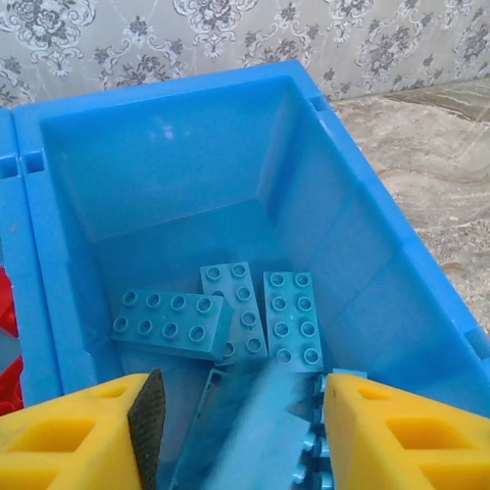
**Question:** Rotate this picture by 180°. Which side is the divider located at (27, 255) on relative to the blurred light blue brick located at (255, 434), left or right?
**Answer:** right

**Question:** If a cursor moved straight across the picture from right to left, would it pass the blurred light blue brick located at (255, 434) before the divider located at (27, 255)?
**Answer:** yes

